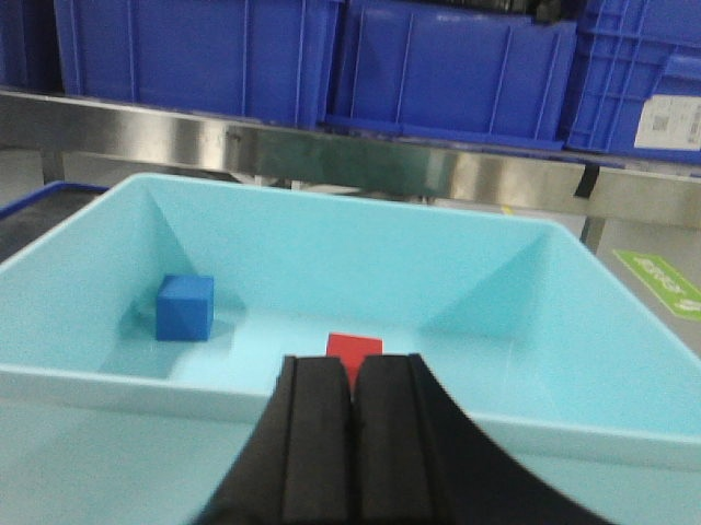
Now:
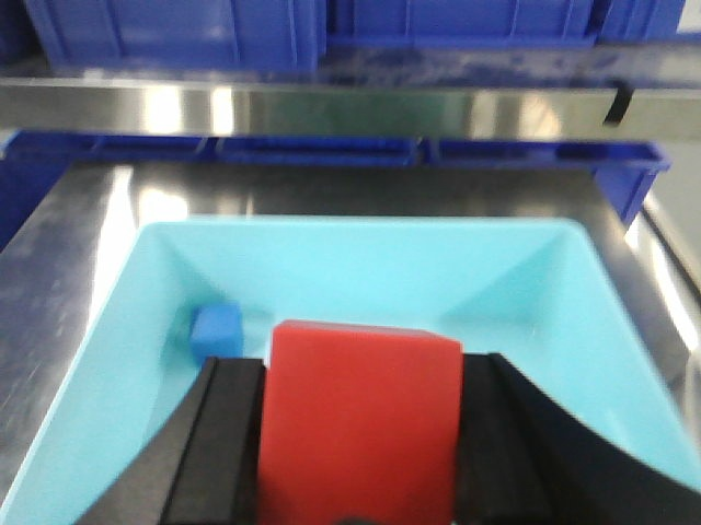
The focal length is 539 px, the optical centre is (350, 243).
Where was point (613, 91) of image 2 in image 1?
[582, 165]
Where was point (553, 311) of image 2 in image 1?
[537, 318]
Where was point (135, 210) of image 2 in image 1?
hidden
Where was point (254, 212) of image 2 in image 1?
hidden
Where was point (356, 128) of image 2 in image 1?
[346, 176]
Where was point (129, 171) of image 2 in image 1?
hidden
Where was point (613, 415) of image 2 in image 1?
[607, 384]
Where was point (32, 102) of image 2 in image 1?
[38, 117]
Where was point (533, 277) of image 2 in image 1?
[517, 283]
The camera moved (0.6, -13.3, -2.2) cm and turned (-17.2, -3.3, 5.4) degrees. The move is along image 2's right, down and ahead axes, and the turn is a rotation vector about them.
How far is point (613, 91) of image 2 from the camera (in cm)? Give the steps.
Same point in image 1: (582, 165)
Lens distortion: small
Corrected for the turn = (582, 165) rotated by (17.2, 3.3, -5.4) degrees = (629, -46)
Shift in y = -46 - 91 = -137 px
Pixels from centre = -46 - 243 = -289 px
Depth = (focal length · move down - pixels from centre · move ahead) / shift = (539 · (-13.3) - (-289) · (-2.2)) / (-137) = (-7168.7 - 635.8) / (-137) = -7804.5 / (-137) = 57.0 cm
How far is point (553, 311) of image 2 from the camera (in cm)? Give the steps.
Same point in image 1: (537, 318)
Lens distortion: small
Corrected for the turn = (537, 318) rotated by (17.2, 3.3, -5.4) degrees = (573, 135)
Shift in y = 135 - 311 = -176 px
Pixels from centre = 135 - 243 = -108 px
Depth = (focal length · move down - pixels from centre · move ahead) / shift = (539 · (-13.3) - (-108) · (-2.2)) / (-176) = (-7168.7 - 237.6) / (-176) = -7406.3 / (-176) = 42.1 cm
